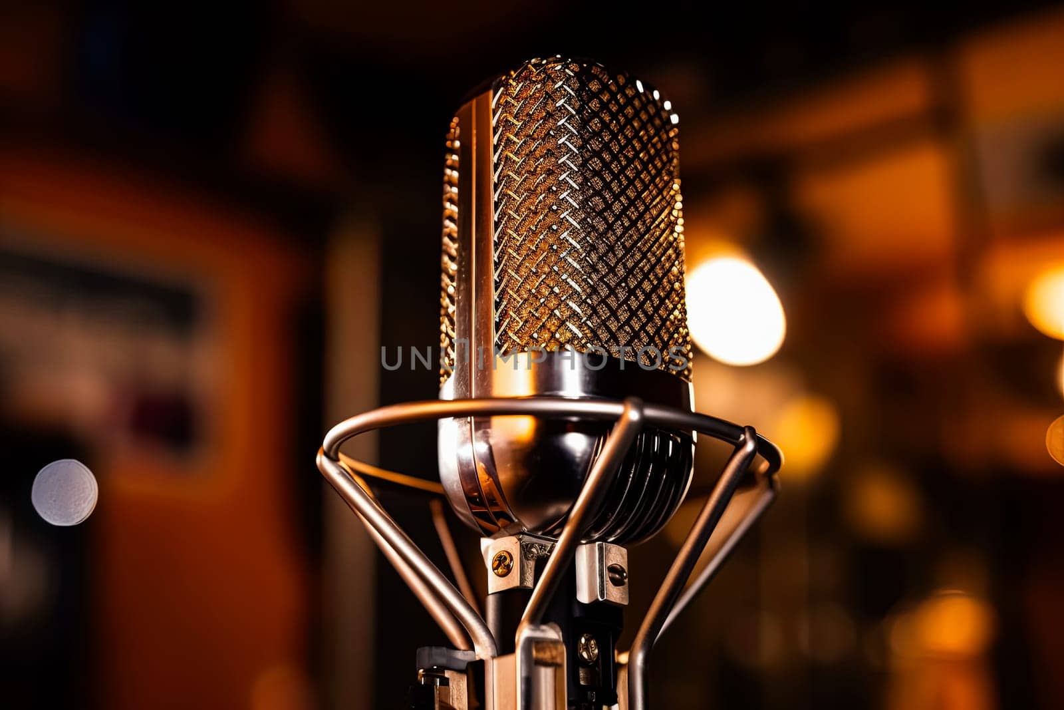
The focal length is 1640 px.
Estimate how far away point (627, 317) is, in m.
0.60
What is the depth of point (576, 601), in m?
0.60
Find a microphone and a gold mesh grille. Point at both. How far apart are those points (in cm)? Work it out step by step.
Microphone: at (562, 295), depth ≈ 58.7 cm
Gold mesh grille: at (585, 214), depth ≈ 59.5 cm
Difference in the image plane ≈ 3.1 cm
Depth difference = 59.5 - 58.7 = 0.8 cm
Total distance = √(difference in the image plane² + depth difference²) = √(3.1² + 0.8²) = 3.2 cm
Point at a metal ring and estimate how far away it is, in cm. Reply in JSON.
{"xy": [546, 410], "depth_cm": 54.5}
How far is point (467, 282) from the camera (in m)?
0.61
